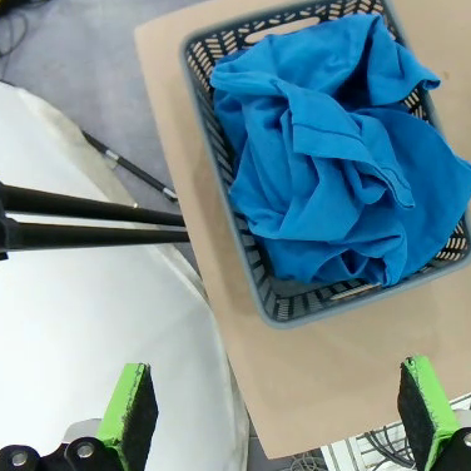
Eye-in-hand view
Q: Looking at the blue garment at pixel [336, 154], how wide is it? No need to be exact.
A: 20 centimetres
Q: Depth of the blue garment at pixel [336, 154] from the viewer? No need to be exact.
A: 34 centimetres
